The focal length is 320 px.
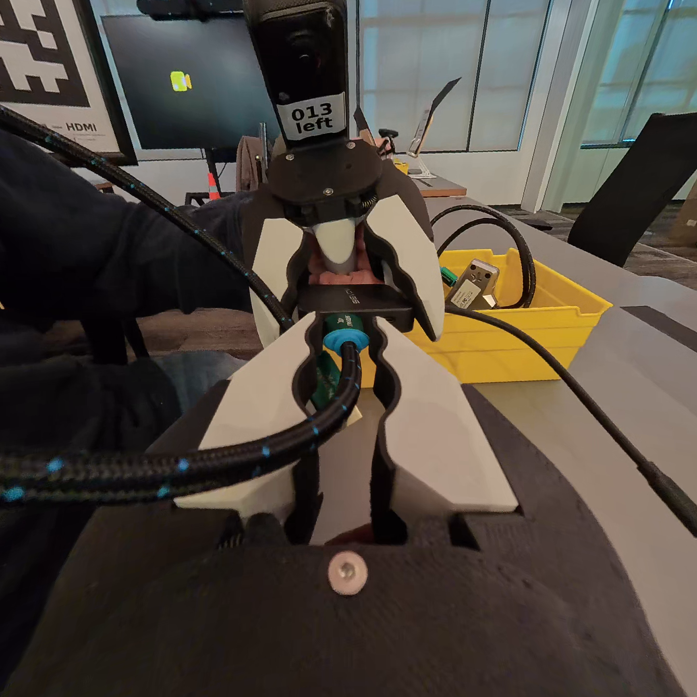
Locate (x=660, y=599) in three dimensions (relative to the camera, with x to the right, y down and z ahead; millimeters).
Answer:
(195, 156, 203)

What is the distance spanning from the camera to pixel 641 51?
384.2cm

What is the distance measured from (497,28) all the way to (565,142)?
157.8 centimetres

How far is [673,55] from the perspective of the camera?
151.84 inches

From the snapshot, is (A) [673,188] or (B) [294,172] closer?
(B) [294,172]

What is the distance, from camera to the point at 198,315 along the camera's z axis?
7.041 feet

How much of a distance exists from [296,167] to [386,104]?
17.059ft

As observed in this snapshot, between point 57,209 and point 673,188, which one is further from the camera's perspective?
point 673,188

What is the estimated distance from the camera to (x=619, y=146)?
427.8 centimetres

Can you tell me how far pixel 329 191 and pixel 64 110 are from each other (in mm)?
676

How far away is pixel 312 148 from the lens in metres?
0.214

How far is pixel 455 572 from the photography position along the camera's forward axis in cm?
5.0

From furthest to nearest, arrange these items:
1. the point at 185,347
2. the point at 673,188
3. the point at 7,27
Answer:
the point at 185,347 > the point at 673,188 > the point at 7,27

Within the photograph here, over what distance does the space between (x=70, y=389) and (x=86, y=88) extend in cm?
61.1

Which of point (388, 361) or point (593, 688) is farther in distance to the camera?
point (388, 361)

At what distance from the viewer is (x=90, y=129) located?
0.586 metres

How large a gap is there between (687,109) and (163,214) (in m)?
6.547

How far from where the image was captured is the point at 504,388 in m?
0.380

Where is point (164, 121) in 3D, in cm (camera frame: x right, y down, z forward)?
(-177.1, -218.8, 312.6)

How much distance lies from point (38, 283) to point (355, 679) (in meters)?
0.419

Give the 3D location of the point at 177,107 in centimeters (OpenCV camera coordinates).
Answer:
(-162.3, -228.4, 307.5)

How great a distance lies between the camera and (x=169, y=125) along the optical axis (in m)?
3.145

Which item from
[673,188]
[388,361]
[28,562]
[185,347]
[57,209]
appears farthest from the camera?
[185,347]
